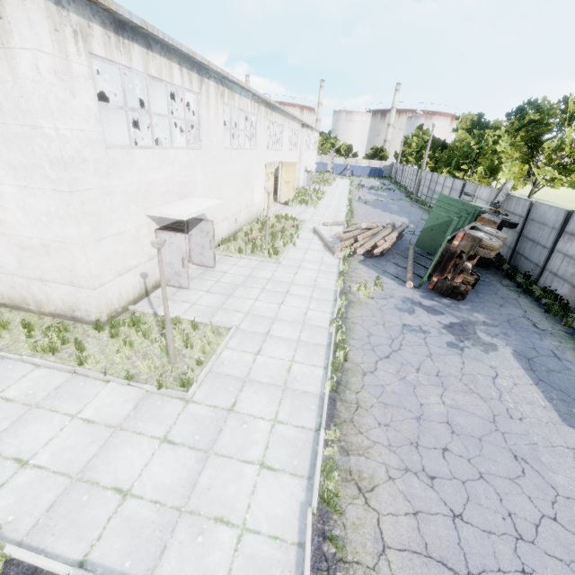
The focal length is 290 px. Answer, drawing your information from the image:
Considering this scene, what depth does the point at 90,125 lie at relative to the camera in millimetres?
7215

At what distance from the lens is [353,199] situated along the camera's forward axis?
118 feet

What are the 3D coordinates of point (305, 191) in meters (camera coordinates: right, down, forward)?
(2.19, -11.98, 36.00)

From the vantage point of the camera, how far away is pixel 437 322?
10500 millimetres

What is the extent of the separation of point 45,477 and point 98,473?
0.83 m

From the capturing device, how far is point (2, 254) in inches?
326

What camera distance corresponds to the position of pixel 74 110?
22.1ft

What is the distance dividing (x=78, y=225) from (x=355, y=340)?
329 inches

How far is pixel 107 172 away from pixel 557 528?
12329 millimetres

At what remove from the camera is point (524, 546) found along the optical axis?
4.54 meters

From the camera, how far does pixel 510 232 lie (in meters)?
17.3

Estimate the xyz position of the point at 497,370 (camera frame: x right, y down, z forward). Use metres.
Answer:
(6.09, 2.41, 8.34)

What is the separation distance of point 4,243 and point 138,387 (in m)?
5.90

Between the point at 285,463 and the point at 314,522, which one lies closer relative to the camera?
the point at 314,522

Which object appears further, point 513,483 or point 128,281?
point 128,281

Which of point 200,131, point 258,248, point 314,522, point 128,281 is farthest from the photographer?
point 258,248

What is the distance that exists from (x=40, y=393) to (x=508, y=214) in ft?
76.6

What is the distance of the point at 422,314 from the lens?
11.0m

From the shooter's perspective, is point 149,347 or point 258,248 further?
point 258,248

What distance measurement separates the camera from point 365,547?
4.37m

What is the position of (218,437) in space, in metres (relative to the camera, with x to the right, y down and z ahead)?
(-1.38, 3.03, 5.78)

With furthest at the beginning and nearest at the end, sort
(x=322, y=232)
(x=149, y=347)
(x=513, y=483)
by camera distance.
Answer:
(x=322, y=232) > (x=149, y=347) > (x=513, y=483)

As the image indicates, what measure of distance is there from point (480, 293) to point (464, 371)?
661 centimetres
